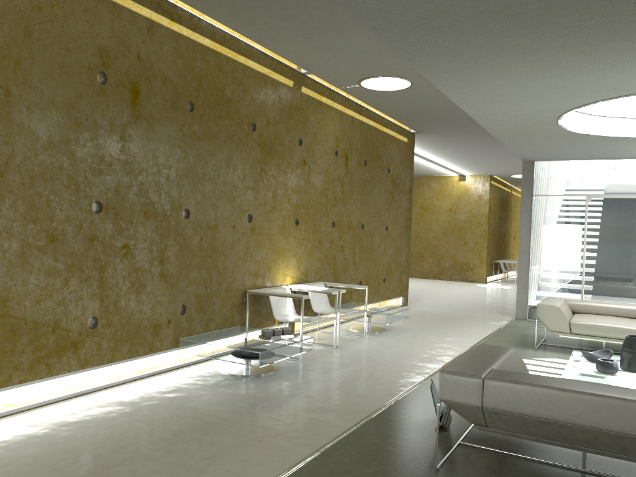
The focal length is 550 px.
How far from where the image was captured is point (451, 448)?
342cm

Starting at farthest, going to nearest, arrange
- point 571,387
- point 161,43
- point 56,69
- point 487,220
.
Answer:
point 487,220 > point 161,43 > point 56,69 > point 571,387

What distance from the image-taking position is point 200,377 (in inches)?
192

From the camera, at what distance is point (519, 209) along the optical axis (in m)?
21.6

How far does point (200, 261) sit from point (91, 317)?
4.29 feet

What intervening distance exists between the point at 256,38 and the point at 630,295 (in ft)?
22.7

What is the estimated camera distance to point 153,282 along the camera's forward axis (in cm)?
481

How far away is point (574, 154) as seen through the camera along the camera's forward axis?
27.9 ft

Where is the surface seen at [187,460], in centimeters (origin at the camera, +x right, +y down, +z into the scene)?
(-74, 126, 312)

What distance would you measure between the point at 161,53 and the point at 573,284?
737 centimetres

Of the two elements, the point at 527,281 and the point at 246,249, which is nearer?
the point at 246,249

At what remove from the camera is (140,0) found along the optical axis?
15.0ft

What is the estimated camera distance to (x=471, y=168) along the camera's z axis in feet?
50.0

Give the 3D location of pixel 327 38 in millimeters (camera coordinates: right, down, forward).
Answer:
(98, -2033, 5607)

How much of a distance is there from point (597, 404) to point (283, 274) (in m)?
4.36

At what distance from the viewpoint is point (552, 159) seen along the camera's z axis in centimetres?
910

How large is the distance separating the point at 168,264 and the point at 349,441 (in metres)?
2.37

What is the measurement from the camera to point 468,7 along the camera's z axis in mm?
3286

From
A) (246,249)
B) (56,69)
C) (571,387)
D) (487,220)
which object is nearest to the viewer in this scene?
(571,387)

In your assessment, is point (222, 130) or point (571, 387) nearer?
point (571, 387)

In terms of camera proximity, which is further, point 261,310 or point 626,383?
point 261,310

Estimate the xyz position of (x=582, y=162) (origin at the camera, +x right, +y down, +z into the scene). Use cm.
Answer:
(431, -124, 899)

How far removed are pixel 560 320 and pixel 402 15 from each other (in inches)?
181
